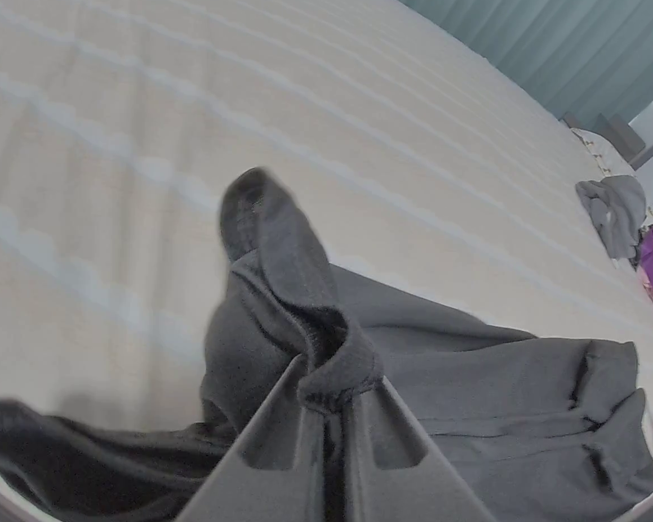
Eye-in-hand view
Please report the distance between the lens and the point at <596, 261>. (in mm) 382 millimeters
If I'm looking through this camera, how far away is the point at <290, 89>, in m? 0.238 meters
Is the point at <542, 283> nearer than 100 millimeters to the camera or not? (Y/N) N
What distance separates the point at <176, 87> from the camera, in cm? 18.3 centimeters
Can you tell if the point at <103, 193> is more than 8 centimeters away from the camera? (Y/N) Y
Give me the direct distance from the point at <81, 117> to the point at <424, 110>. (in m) 0.370 meters
